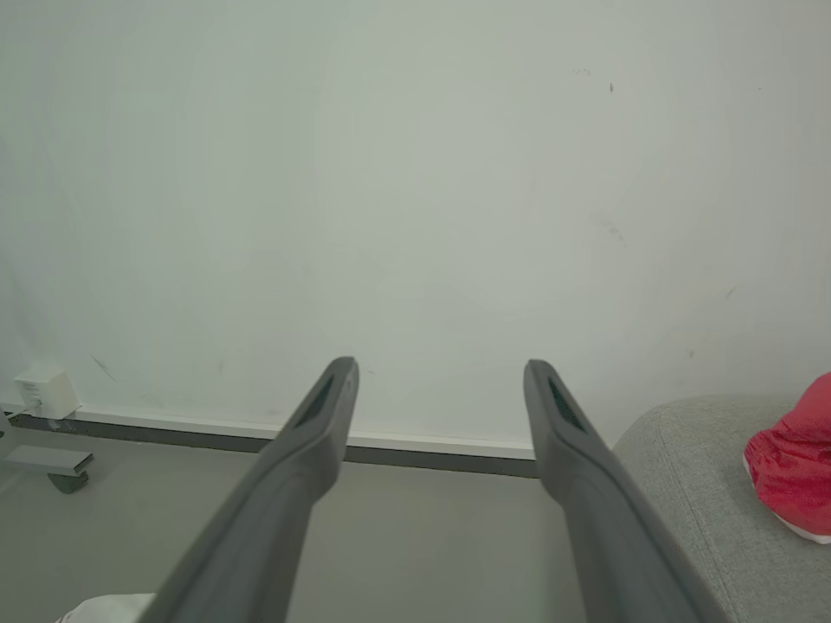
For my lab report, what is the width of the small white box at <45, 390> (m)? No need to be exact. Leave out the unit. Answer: 0.10
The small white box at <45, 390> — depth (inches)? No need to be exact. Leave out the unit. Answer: 31
